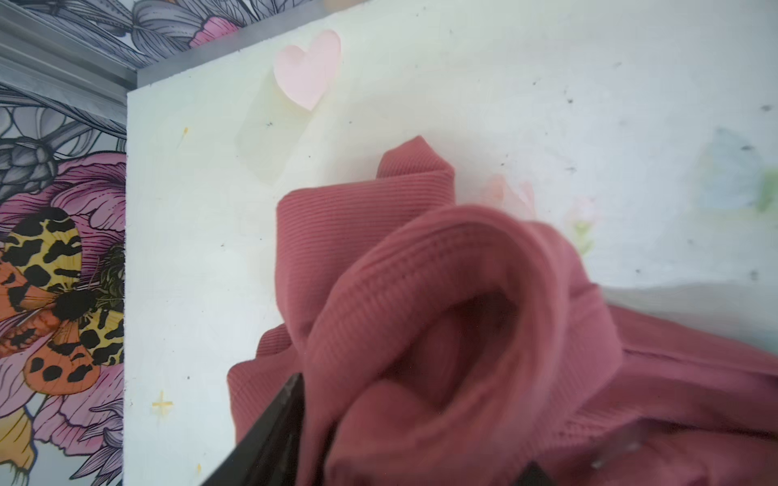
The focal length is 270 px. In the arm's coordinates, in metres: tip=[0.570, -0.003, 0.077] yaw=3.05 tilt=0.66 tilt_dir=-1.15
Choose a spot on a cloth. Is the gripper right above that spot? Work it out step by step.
Cloth: at (641, 400)
Where the gripper would land: (416, 344)
Error right in the picture ≈ 0.091 m
Error up in the picture ≈ -0.008 m
Picture right, in the arm's axes = (cos(yaw), sin(yaw)) = (cos(3.05), sin(3.05)) = (-0.996, 0.091)
Picture up, in the arm's axes = (-sin(yaw), cos(yaw)) = (-0.091, -0.996)
Move = error right * picture right + error up * picture up = 0.091 * (-0.996, 0.091) + (-0.008) * (-0.091, -0.996) = (-0.090, 0.016) m
New position = tip + move = (0.570, -0.003) + (-0.090, 0.016) = (0.480, 0.013) m
Distance to move = sqrt((-0.090)^2 + 0.016^2) = 0.091 m
Lined up (within 0.02 m)? 0.091 >= 0.02, so no
